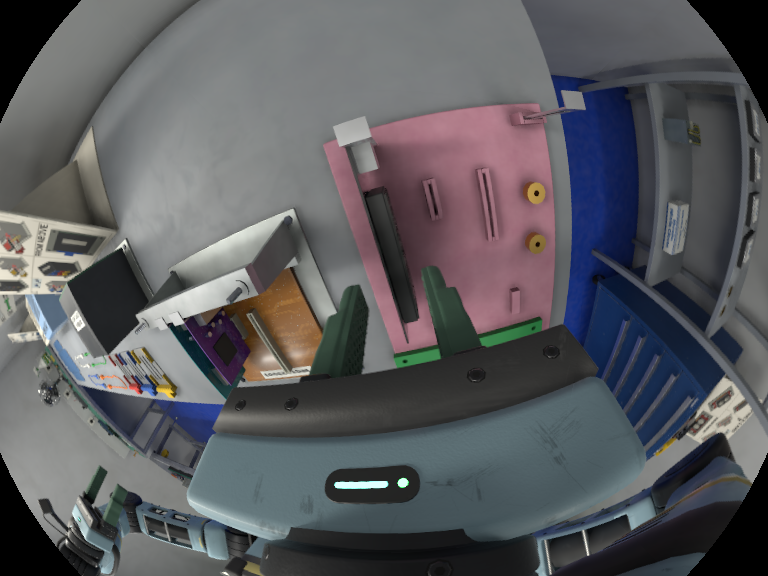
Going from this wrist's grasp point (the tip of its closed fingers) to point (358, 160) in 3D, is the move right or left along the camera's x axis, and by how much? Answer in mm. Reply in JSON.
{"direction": "left", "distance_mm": 22}

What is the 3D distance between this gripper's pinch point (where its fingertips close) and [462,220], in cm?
10.7

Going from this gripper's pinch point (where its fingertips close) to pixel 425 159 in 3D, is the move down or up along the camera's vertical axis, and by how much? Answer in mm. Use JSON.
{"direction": "up", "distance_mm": 108}

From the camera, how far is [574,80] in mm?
637

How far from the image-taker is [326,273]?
0.25 metres

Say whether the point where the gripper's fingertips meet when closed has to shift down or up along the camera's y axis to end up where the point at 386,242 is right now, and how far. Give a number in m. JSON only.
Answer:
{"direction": "up", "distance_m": 0.031}

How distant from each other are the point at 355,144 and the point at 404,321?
13.1cm

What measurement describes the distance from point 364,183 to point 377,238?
4.0 centimetres

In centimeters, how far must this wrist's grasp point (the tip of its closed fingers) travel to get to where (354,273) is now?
10.2

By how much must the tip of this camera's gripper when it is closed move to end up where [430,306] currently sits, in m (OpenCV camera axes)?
(0.016, 0.008, -0.036)

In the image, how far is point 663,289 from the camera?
726 mm

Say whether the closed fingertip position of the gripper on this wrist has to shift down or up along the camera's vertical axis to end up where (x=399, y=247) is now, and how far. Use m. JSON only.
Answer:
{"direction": "up", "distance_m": 0.028}

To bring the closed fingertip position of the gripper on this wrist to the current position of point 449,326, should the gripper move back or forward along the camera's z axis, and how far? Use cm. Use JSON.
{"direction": "back", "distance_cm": 6.0}

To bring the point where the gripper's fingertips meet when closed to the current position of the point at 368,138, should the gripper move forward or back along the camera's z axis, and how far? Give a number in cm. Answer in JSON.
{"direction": "back", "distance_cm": 3.2}

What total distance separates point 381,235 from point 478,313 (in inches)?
6.20

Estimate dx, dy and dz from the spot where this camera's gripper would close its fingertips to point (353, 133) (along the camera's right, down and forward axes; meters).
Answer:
(-0.022, -0.083, -0.037)

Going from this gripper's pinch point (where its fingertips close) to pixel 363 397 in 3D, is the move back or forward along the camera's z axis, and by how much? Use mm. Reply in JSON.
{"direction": "back", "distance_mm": 93}

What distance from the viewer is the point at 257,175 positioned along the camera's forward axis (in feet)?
0.65

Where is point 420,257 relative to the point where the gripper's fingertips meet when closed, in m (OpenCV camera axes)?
(0.028, -0.030, 0.079)

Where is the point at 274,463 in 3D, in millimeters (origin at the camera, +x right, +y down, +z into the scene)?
(-26, 41, 45)
